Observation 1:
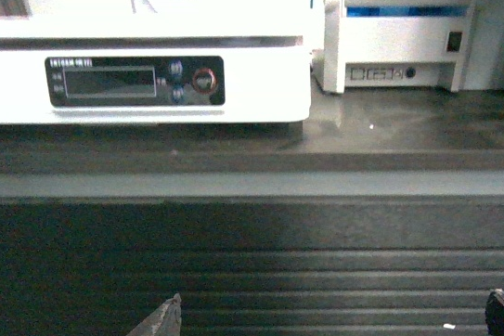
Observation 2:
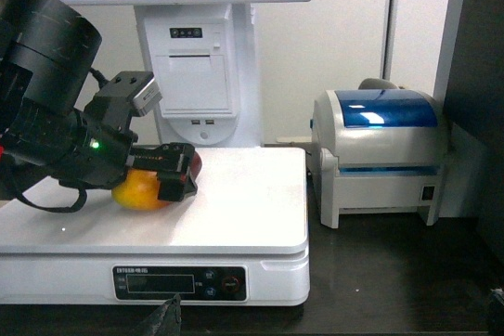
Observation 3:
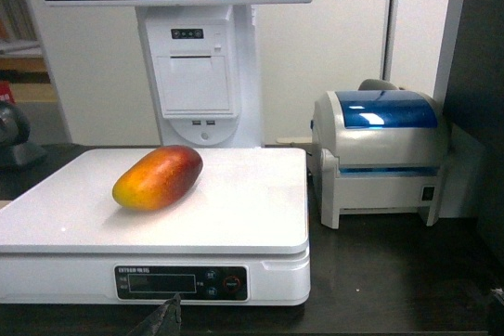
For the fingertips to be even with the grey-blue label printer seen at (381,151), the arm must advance 408 mm.
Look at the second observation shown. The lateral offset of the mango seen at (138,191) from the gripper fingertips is 172 mm left.
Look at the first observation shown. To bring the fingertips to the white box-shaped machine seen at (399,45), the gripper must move 106 mm right, 32 mm up and 401 mm forward.
